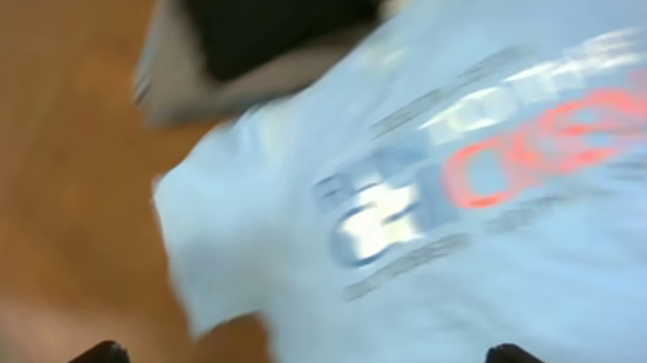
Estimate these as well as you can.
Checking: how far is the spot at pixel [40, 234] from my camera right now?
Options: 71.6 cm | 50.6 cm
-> 71.6 cm
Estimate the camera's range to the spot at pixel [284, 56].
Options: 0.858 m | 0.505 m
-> 0.505 m
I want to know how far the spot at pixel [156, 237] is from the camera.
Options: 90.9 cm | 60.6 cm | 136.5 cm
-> 60.6 cm
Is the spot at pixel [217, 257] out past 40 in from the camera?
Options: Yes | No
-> No
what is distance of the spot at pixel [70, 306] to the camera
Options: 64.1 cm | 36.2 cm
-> 64.1 cm
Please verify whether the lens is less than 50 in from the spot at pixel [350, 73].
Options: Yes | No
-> Yes
